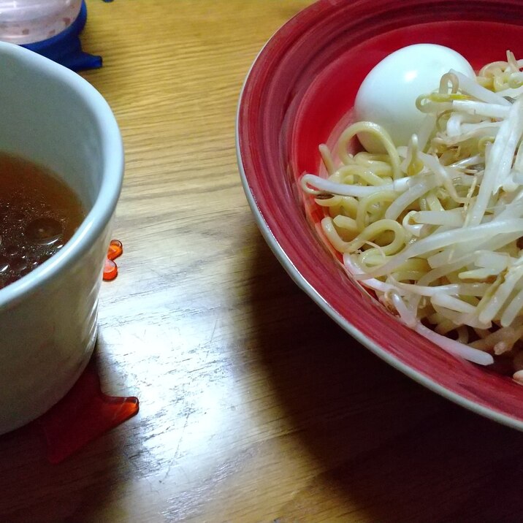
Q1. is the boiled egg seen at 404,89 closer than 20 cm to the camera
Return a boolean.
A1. False

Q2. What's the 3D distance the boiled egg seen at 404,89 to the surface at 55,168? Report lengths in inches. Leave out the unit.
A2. 5.5

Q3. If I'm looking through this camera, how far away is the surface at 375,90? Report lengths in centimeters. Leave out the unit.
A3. 31.4

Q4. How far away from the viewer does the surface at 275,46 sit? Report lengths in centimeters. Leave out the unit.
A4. 29.8

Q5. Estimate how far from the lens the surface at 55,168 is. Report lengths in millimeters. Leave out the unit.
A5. 237

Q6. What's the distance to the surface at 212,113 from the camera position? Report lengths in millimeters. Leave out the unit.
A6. 339

